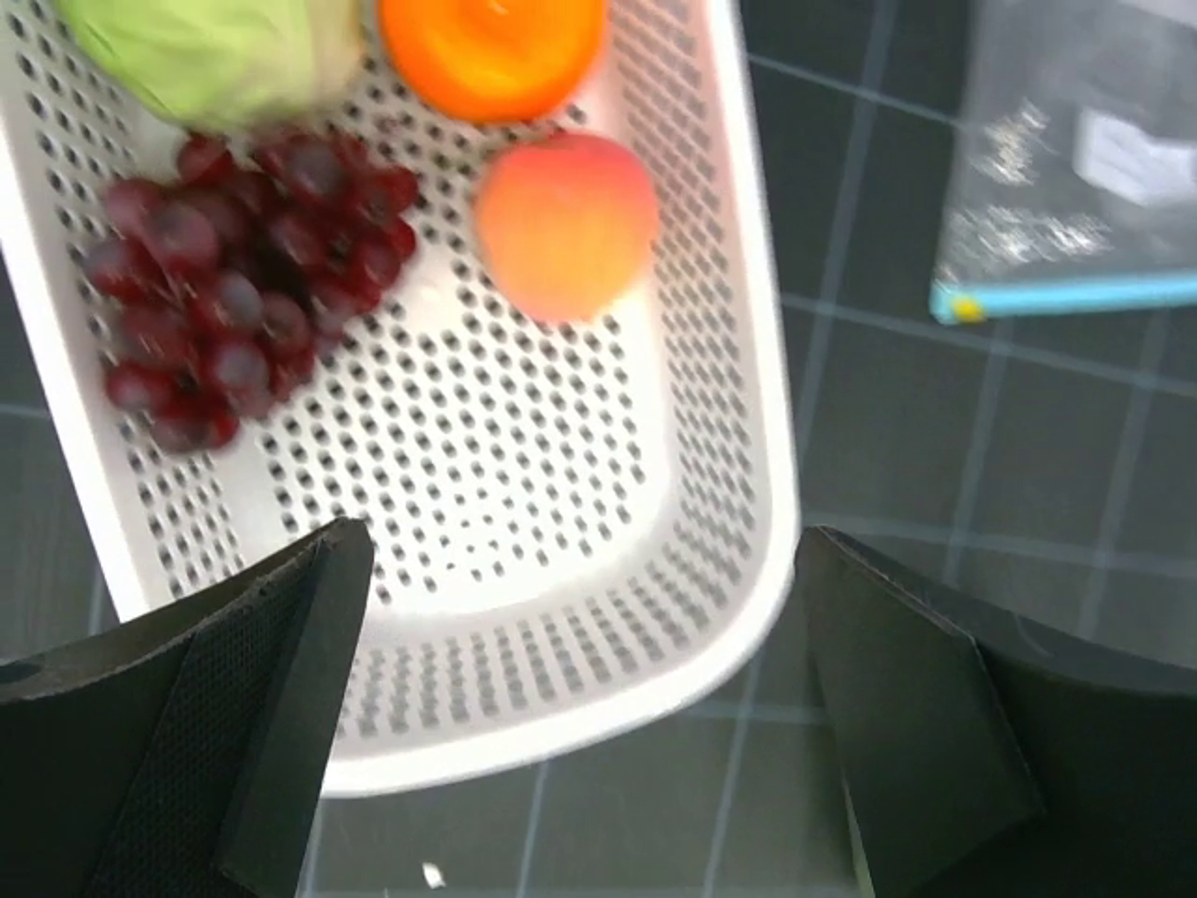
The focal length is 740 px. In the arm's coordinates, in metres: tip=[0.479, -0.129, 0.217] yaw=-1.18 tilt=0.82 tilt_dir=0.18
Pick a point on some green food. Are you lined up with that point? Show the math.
Green food: at (210, 64)
Spot straight below the gripper: (492, 460)
Error right in the image ≈ -0.096 m
Error up in the image ≈ 0.135 m
Image right, in the arm's axes = (cos(yaw), sin(yaw)) = (cos(-1.18), sin(-1.18)) = (0.381, -0.925)
Image up, in the arm's axes = (-sin(yaw), cos(yaw)) = (0.925, 0.381)
Move = error right × image right + error up × image up = -0.096 × (0.381, -0.925) + 0.135 × (0.925, 0.381) = (0.088, 0.140) m
New position = tip + move = (0.479, -0.129) + (0.088, 0.140) = (0.567, 0.011) m
Length of the move = √(0.088² + 0.140²) = 0.165 m
Lined up (within 0.02 m)? 0.165 ≥ 0.02, so no
